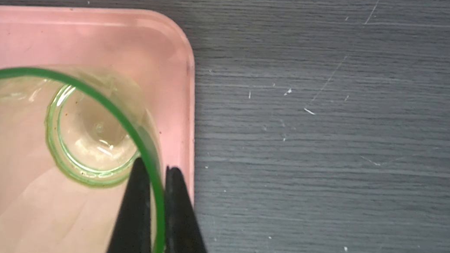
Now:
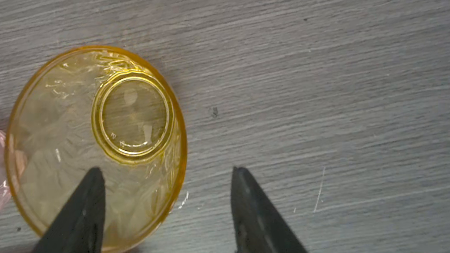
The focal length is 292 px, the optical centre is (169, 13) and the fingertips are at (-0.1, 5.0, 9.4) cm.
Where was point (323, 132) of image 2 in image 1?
out of view
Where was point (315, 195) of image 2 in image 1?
[370, 10]
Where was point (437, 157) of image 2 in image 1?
out of view
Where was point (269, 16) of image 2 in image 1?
out of view
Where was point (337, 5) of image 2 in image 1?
out of view
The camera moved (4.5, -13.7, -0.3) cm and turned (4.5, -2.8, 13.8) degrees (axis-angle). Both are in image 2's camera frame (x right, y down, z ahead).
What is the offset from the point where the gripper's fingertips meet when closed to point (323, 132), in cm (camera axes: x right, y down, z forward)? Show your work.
Same point in image 1: out of view, so can't triangulate
Depth ≈ 20.4 cm
Right of the camera ≈ 10.8 cm
Down from the camera ≈ 7.8 cm
Offset = (right, down, depth) − fingertips = (10.8, 7.8, 20.4) − (-0.1, 5.0, 9.4) = (10.9, 2.8, 11.0) cm
If I closed now, would that point be between the fingertips? no
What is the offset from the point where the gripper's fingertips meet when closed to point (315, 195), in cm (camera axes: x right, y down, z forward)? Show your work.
Same point in image 1: (370, 10)
Lens distortion: small
With the camera's turn undone = (370, 10) rotated by (-4.5, 2.8, -13.8) degrees = (387, -18)
Shift in y = -18 − 195 = -213 px
Pixels from centre = -18 − 13 = -31 px
Depth = (focal length × move down − pixels from centre × move ahead) ÷ shift = (292 × (-13.7) − (-31) × (-0.3)) ÷ (-213) = (-4000.4 − 9.3) ÷ (-213) = -4009.7 ÷ (-213) = 18.8 cm
Right of the camera ≈ 9.5 cm
Down from the camera ≈ 11.0 cm
Offset = (right, down, depth) − fingertips = (9.5, 11.0, 18.8) − (-0.1, 5.0, 9.4) = (9.6, 6.0, 9.4) cm
If I closed now, would that point be between the fingertips? no
